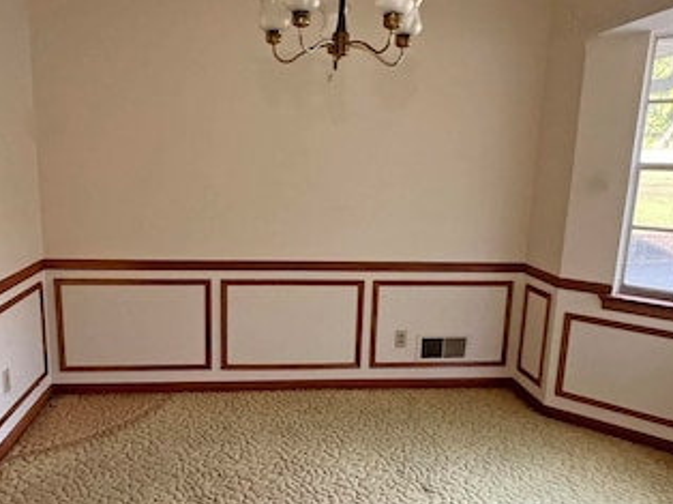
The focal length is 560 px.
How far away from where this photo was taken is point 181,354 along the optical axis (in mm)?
3546

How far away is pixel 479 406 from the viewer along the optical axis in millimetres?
3594

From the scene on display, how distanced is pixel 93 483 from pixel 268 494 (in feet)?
2.73

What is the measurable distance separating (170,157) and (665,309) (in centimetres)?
291

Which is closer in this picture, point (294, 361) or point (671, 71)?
point (671, 71)

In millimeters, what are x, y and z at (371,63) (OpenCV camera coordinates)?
(197, -1126, 3418)

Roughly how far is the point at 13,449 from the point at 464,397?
2670 mm

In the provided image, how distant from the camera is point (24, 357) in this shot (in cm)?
302

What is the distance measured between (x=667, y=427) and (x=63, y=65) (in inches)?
155

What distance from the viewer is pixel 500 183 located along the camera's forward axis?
3686 mm

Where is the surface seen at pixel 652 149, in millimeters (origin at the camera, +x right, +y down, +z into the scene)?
(1716, -557, 3197)

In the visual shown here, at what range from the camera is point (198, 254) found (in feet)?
11.4

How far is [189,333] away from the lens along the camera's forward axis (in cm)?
354

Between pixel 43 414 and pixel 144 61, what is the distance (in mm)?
2147

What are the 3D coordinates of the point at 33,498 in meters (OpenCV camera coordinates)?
(-1.37, 1.11, 2.42)

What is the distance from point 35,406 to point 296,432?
4.99 feet

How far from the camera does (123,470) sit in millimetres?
2661

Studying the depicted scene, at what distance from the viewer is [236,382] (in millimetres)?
3631

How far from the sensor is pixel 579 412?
340 centimetres
